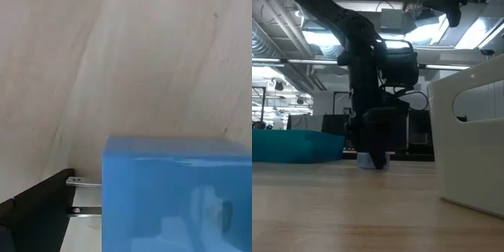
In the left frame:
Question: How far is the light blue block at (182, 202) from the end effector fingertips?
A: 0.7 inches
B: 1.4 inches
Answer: B

